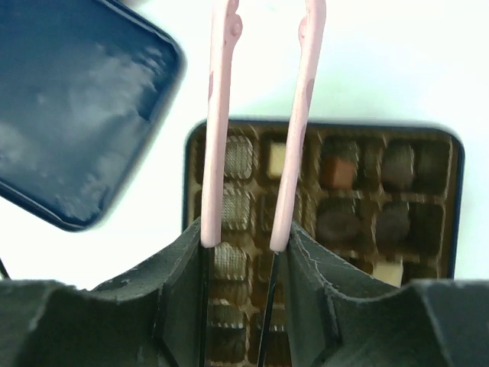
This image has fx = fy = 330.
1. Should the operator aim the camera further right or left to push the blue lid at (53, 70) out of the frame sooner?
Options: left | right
right
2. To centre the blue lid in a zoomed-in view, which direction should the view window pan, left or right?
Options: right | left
left
